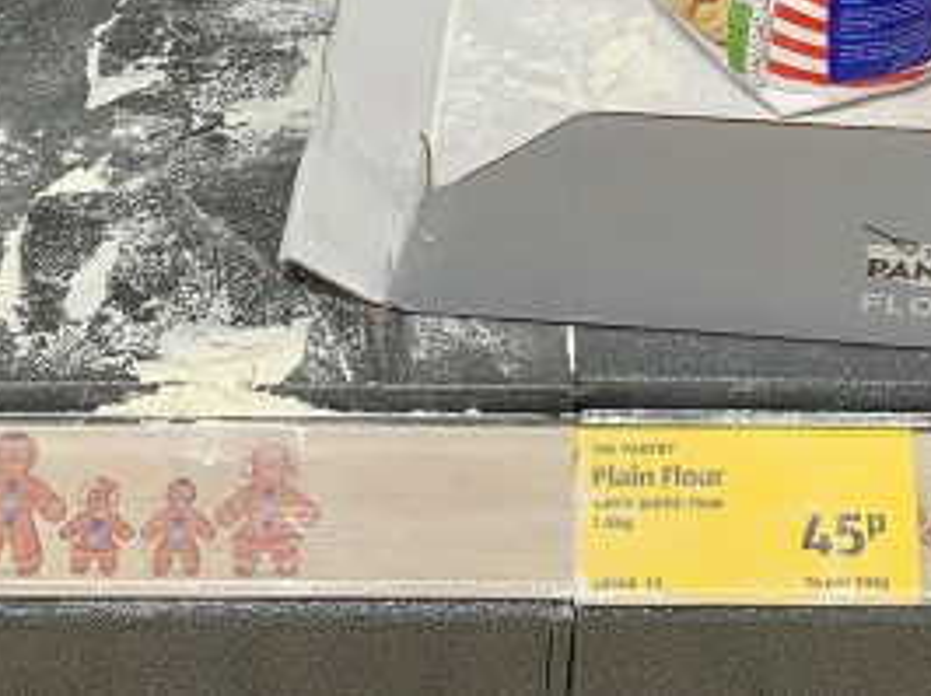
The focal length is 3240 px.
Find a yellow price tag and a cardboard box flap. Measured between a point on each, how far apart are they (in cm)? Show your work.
Yellow price tag: at (747, 512), depth ≈ 82.2 cm
Cardboard box flap: at (376, 82), depth ≈ 89.4 cm
Gap across the image ≈ 14.4 cm
Depth gap = 89.4 - 82.2 = 7.2 cm
Total distance = √(gap across the image² + depth gap²) = √(14.4² + 7.2²) = 16.1 cm
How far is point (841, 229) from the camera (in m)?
0.810
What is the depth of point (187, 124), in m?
0.908
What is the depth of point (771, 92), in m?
0.904
